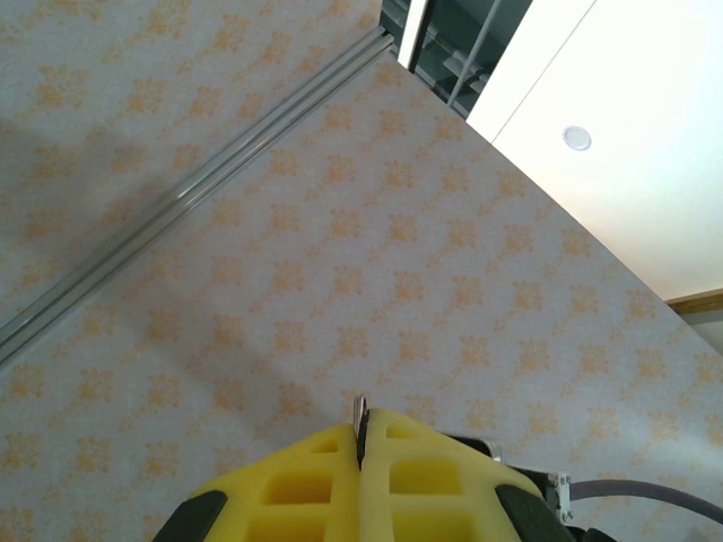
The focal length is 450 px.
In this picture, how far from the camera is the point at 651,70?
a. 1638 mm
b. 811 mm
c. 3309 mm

a. 1638 mm

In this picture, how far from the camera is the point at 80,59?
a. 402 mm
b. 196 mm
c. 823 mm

a. 402 mm

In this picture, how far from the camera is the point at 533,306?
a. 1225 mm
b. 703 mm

b. 703 mm

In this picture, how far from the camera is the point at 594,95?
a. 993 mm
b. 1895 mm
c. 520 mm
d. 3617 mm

b. 1895 mm

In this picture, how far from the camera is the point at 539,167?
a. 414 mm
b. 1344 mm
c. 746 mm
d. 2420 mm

d. 2420 mm

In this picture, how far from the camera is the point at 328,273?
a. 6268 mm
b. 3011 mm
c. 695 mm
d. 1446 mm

c. 695 mm

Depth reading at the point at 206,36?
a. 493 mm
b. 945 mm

a. 493 mm

